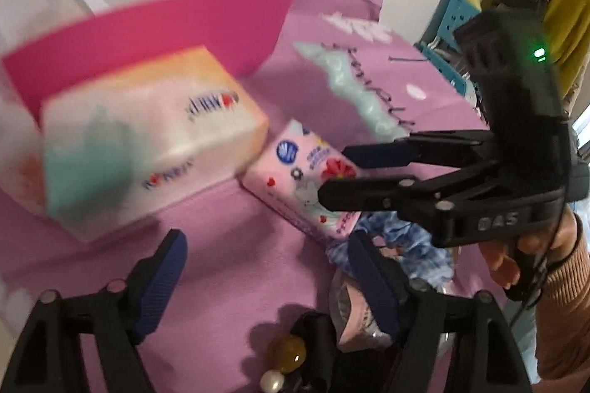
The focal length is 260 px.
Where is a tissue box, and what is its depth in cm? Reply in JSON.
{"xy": [286, 178], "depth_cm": 15.3}
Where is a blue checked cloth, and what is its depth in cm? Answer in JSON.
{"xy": [423, 260], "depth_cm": 10.9}
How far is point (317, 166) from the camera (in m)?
0.16
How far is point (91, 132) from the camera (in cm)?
10.2
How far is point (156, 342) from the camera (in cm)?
10.8
